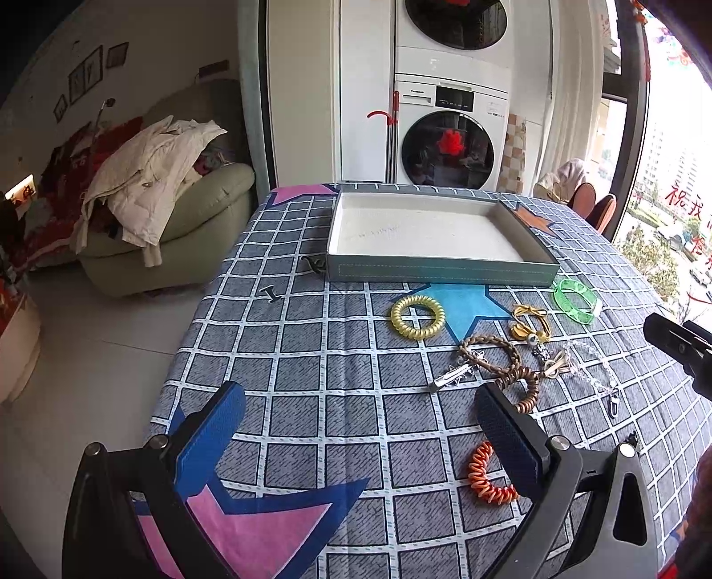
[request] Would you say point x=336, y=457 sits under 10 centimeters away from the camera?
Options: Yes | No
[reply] No
